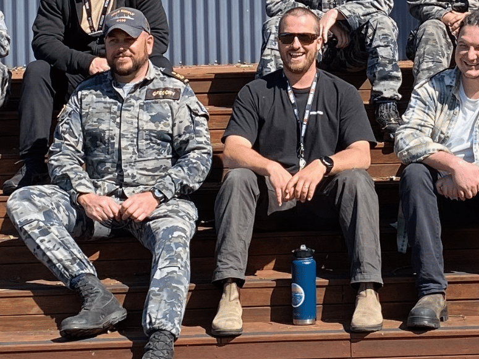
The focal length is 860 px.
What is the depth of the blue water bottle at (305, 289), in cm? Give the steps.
Edges: (304, 244), (303, 325)
Real size ≈ 34.9 cm
Apparent size = √((304 - 303)² + (325 - 244)²) = 81 px
Depth = focal length × real size / apparent size = 860 × 34.9 / 81 = 370.5 cm
